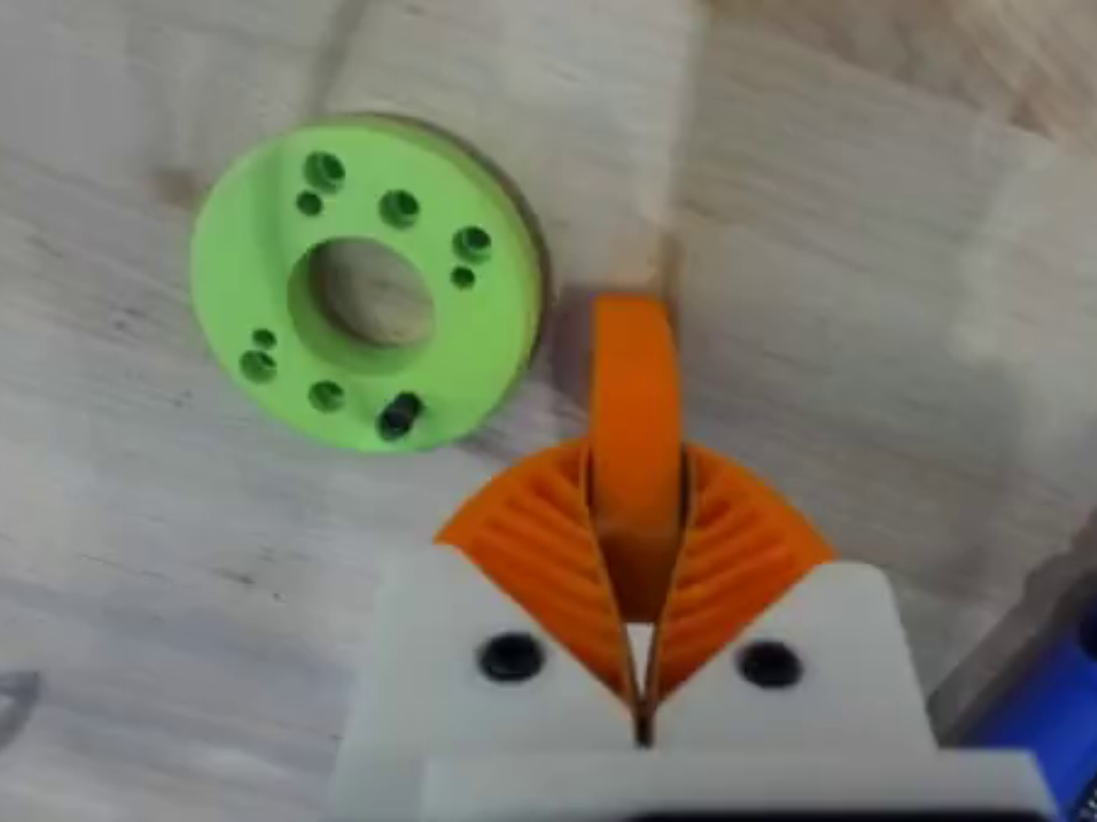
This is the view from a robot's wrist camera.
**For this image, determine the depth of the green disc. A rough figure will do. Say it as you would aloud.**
eight inches

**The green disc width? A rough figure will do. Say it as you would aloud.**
three inches

